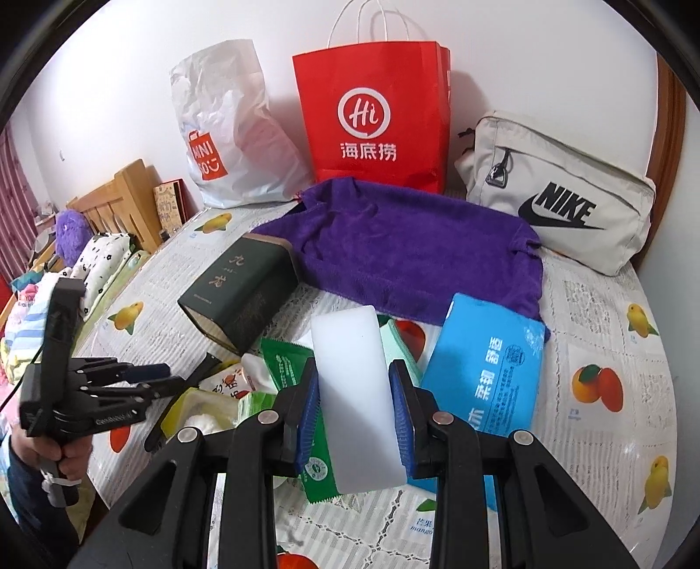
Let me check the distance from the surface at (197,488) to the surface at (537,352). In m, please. Close to 0.216 m.
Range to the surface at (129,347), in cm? Depth: 27.3 cm.
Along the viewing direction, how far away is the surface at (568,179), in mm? Depth: 262 mm.
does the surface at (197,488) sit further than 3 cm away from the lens yes
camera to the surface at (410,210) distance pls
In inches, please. Around 15.9 in.
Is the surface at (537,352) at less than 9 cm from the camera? no
